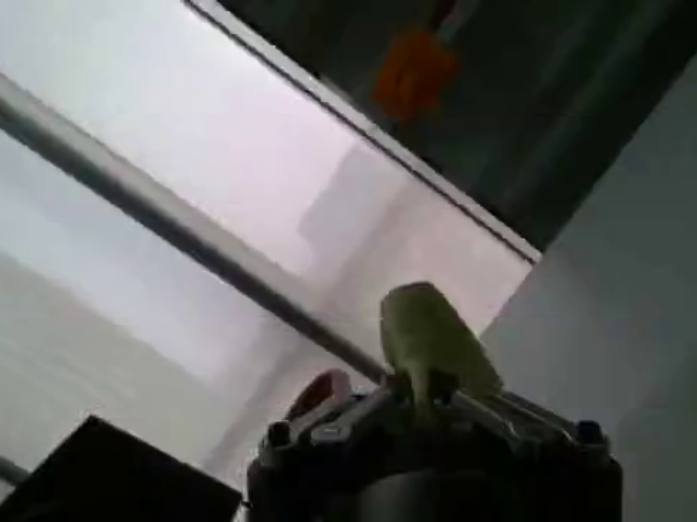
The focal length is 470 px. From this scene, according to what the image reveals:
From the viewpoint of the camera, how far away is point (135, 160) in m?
1.735

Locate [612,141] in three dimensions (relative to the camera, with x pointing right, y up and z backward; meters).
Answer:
(0.818, 0.372, -1.381)

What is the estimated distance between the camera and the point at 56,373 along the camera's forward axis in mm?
1935

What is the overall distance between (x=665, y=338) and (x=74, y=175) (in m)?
1.902

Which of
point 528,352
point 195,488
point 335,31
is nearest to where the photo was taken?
point 528,352

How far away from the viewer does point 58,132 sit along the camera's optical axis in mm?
1726

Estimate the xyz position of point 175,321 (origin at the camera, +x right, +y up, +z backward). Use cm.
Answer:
(-66.1, -23.3, -186.4)

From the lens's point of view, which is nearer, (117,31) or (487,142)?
(487,142)

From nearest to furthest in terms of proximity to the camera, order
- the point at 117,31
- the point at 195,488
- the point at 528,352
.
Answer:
the point at 528,352 < the point at 195,488 < the point at 117,31

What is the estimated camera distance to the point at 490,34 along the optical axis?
1373mm

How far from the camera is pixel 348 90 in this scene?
1.453m

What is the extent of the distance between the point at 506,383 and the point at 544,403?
0.080 m

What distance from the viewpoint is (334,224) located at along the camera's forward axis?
5.683ft

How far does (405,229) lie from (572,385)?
134.4 cm

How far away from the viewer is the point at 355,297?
1.790 m

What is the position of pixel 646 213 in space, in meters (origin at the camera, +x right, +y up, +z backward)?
(0.294, 0.047, -0.435)

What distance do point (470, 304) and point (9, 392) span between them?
1849 mm

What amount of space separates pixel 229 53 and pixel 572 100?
111.7 cm

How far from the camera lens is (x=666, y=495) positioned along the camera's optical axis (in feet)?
0.821

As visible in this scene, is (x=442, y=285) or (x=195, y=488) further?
(x=442, y=285)

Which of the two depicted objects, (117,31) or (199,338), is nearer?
(117,31)

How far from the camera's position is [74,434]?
84.5 cm

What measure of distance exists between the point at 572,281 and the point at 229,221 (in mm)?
1454
